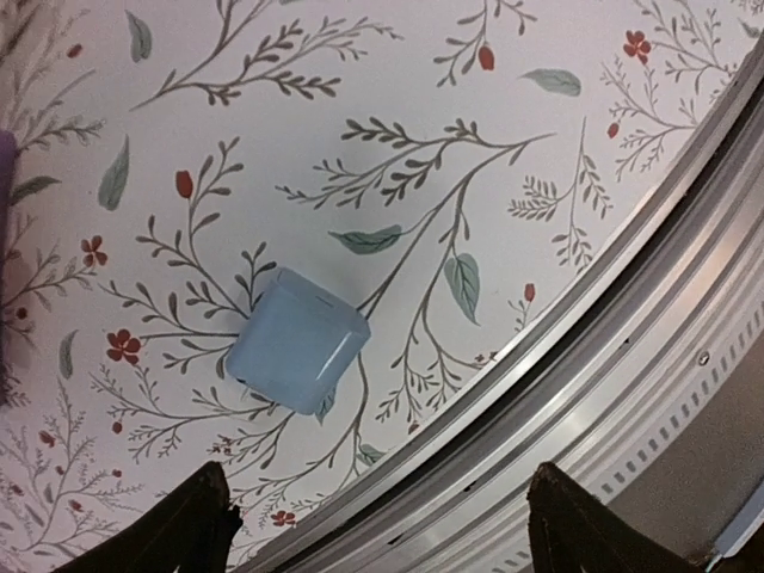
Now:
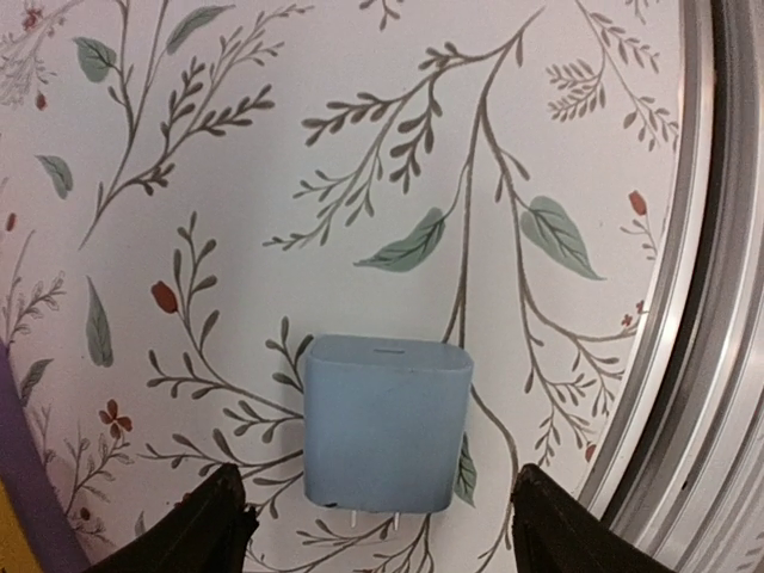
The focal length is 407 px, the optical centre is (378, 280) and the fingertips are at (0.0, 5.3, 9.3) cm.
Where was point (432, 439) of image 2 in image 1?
[322, 370]
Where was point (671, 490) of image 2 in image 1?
[454, 487]
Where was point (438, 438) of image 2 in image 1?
[326, 371]
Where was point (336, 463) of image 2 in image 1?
[255, 355]
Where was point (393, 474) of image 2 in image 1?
[290, 378]
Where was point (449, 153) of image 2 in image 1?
[428, 196]
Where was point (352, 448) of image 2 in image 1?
[273, 350]
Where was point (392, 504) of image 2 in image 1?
[277, 397]
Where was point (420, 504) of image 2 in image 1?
[294, 405]
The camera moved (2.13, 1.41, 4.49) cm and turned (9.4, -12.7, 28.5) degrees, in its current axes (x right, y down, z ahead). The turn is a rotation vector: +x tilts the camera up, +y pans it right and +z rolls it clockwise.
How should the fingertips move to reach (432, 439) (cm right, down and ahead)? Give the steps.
Same point in image 1: (322, 370)
Lens distortion: small
Corrected for the turn = (322, 370) rotated by (-9.4, 12.7, -28.5) degrees = (478, 436)
Disparity in x = 478 − 432 = 46 px
Pixels from centre = 478 − 378 = 100 px
Depth = (focal length × move right − pixels from centre × move ahead) / disparity = (407 × 2.13 − 100 × 4.49) / 46 = (866.91 − 449) / 46 = 417.91 / 46 = 9.1 cm
Right of the camera ≈ 1.3 cm
Down from the camera ≈ 3.8 cm
Offset = (right, down, depth) − fingertips = (1.3, 3.8, 9.1) − (0.0, 5.3, 9.3) = (1.3, -1.5, -0.2) cm
Between the fingers? maybe
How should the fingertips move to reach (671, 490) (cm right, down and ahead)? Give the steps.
Same point in image 1: (454, 487)
Lens distortion: too large to triangulate
Depth ≈ 12.2 cm
Right of the camera ≈ 12.1 cm
Down from the camera ≈ 8.6 cm
Offset = (right, down, depth) − fingertips = (12.1, 8.6, 12.2) − (0.0, 5.3, 9.3) = (12.1, 3.3, 2.9) cm
Between the fingers? no
